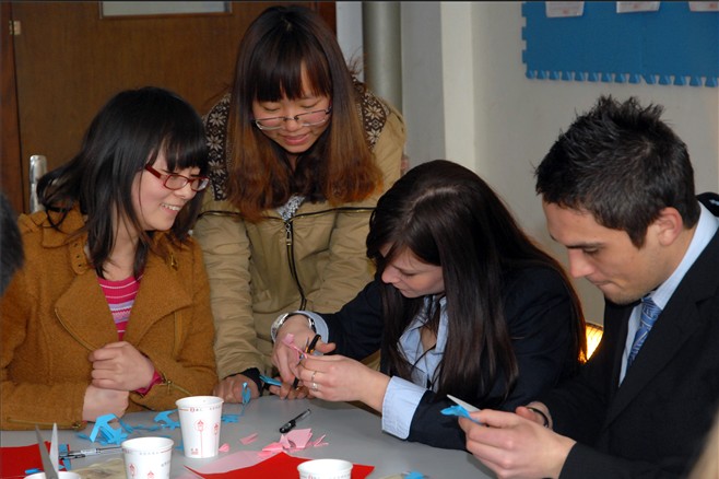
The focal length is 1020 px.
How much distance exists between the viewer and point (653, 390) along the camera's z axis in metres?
1.89

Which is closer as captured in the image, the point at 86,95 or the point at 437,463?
the point at 437,463

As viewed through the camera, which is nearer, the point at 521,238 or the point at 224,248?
the point at 521,238

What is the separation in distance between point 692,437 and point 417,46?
3.35 metres

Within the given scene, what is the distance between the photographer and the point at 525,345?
225cm

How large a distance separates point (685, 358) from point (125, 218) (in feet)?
4.60

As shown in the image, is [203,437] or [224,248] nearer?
[203,437]

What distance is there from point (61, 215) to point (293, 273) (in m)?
0.67

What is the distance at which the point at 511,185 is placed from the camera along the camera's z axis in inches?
176

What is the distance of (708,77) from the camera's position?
3.28 metres

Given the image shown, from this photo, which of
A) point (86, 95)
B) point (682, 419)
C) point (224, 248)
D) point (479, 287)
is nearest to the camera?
point (682, 419)

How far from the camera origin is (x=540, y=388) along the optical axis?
2229 millimetres

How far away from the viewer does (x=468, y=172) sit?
2.32m

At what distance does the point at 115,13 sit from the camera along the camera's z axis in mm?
4863

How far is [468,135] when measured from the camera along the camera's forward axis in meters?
4.78

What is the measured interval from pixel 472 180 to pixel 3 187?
9.70 feet

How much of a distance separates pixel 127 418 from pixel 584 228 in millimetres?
1167

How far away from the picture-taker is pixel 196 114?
264 centimetres

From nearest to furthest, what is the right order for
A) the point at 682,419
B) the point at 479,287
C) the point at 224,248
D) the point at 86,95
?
the point at 682,419 → the point at 479,287 → the point at 224,248 → the point at 86,95

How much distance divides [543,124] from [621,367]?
7.44 feet

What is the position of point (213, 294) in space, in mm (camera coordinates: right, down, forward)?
(-399, 151, 2797)

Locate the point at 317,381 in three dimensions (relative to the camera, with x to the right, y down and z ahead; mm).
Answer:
(-91, 308, 2225)

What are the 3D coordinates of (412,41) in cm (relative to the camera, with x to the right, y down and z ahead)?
(26, -95, 493)
